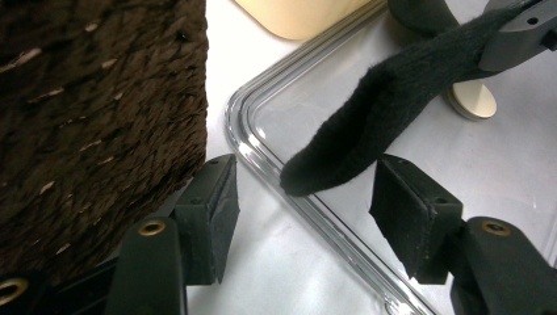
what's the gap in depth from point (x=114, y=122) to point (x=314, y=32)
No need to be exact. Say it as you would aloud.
one hundred twenty-one millimetres

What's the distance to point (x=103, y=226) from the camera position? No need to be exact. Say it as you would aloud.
ninety-six millimetres

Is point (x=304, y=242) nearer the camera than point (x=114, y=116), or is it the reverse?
point (x=114, y=116)

